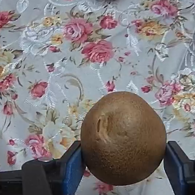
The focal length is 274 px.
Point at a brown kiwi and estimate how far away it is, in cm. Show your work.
Position in the image: (122, 137)
Endpoints: (90, 171), (152, 109)
Size in pixels = √((152 − 90)² + (171 − 109)²) = 88 px
True size ≈ 4.3 cm
Depth = focal length × true size ÷ size in pixels = 274 × 4.3 ÷ 88 = 13.4 cm
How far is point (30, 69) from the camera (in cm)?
23.5
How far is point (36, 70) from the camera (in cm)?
23.6
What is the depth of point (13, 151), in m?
0.206
